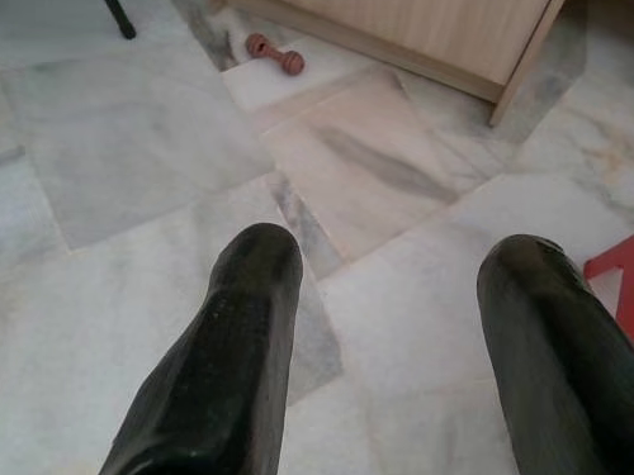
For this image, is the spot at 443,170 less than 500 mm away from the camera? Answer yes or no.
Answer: No
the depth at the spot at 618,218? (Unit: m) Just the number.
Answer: 0.822
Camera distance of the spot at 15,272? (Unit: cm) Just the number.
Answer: 69.7
